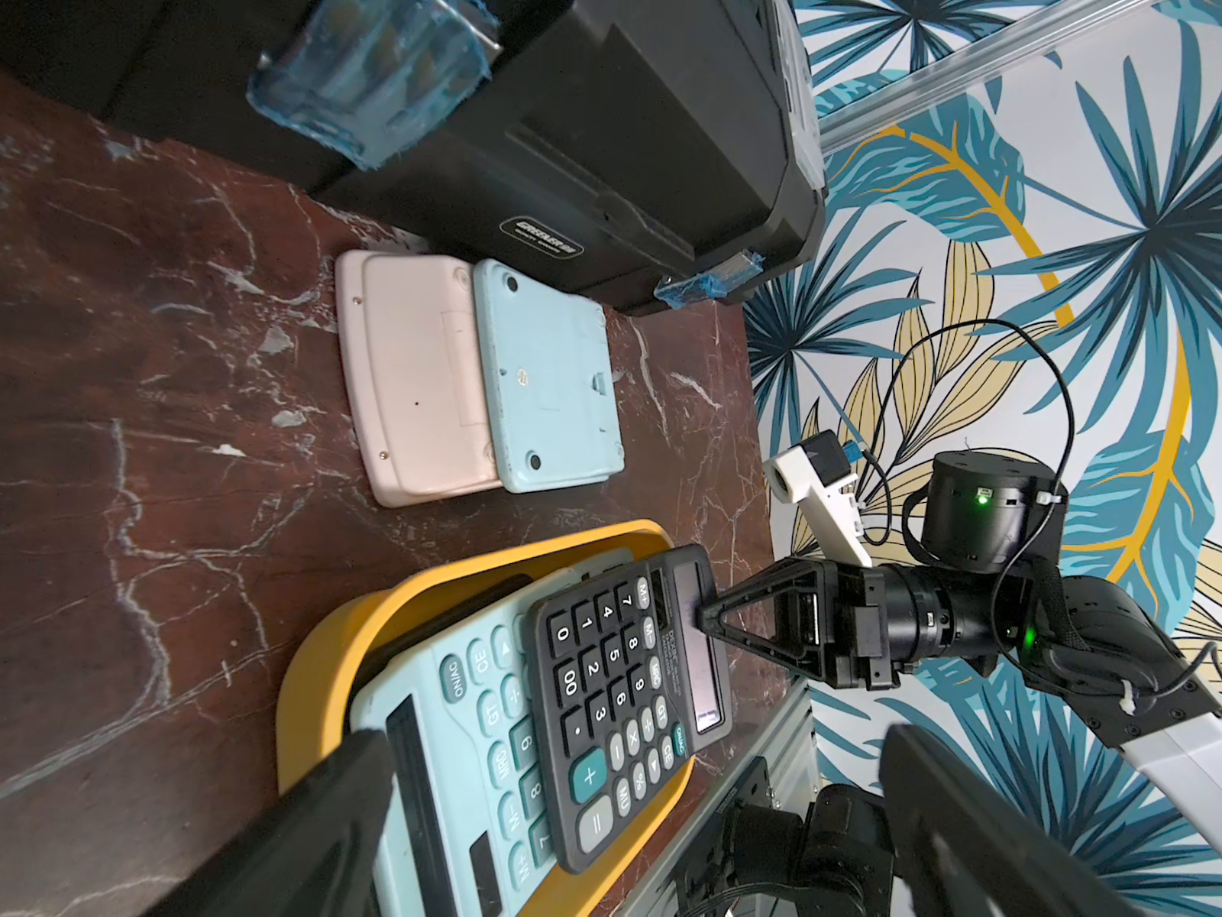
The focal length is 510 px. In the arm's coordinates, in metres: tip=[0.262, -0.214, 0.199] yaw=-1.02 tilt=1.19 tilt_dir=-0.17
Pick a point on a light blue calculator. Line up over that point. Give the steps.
Light blue calculator: at (465, 851)
Spot straight below the gripper: (206, 690)
Error right in the picture ≈ 0.074 m
Error up in the picture ≈ -0.059 m
Picture right, in the arm's axes = (cos(yaw), sin(yaw)) = (cos(-1.02), sin(-1.02)) = (0.523, -0.852)
Picture up, in the arm's axes = (-sin(yaw), cos(yaw)) = (0.852, 0.523)
Move = error right × picture right + error up × picture up = 0.074 × (0.523, -0.852) + (-0.059) × (0.852, 0.523) = (-0.012, -0.094) m
Goal = tip + move = (0.262, -0.214) + (-0.012, -0.094) = (0.250, -0.308) m
Distance to move = √((-0.012)² + (-0.094)²) = 0.095 m
Already lined up (within 0.02 m)? 0.095 ≥ 0.02, so no
